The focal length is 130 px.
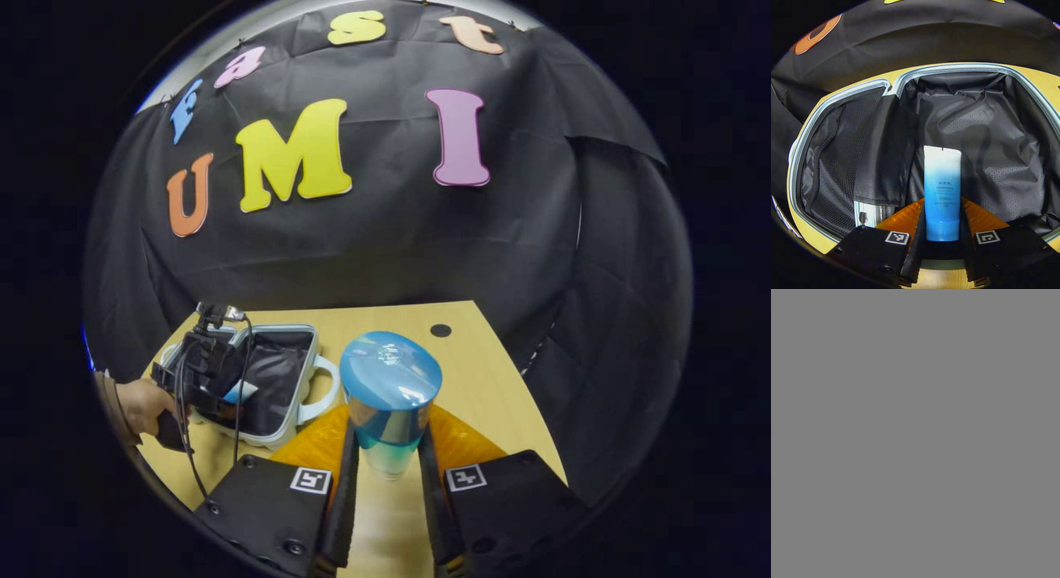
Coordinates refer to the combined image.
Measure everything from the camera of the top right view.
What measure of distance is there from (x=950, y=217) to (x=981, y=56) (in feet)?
1.436

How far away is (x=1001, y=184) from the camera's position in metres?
0.134

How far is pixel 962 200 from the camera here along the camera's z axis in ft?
0.389

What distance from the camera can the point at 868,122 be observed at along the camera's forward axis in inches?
7.31

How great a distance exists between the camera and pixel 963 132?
0.185m

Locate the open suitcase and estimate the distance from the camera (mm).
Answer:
(993,132), 172 mm

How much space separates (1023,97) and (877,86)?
0.251 metres

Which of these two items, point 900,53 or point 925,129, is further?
point 900,53

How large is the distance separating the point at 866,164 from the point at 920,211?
0.073 meters

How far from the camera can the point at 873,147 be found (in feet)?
0.415

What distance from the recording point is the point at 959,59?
28.5 cm

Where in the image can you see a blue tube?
[942, 193]

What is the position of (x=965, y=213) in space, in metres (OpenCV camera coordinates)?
(0.042, 0.072, 0.093)

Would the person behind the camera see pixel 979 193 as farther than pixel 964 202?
Yes

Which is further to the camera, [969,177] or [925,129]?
[925,129]

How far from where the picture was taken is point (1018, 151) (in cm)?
14.5

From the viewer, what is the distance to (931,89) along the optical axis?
215 millimetres

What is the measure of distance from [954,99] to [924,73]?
0.076 metres

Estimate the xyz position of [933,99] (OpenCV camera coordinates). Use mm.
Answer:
(29, -95, 220)
